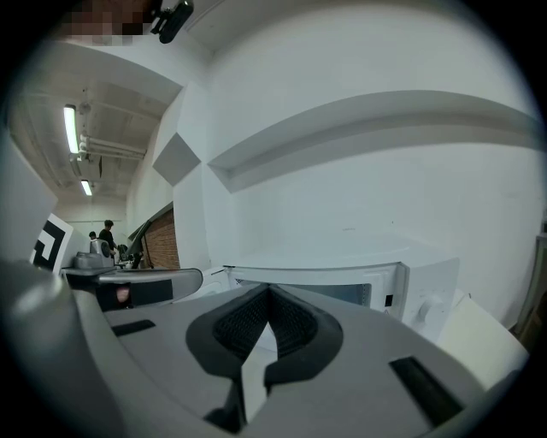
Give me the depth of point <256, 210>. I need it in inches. 25.9
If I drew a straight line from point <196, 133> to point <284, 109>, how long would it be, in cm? 49.1
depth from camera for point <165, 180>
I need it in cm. 96.9
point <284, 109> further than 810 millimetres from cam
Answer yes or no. No
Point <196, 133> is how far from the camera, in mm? 567
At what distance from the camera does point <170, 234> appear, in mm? 1197
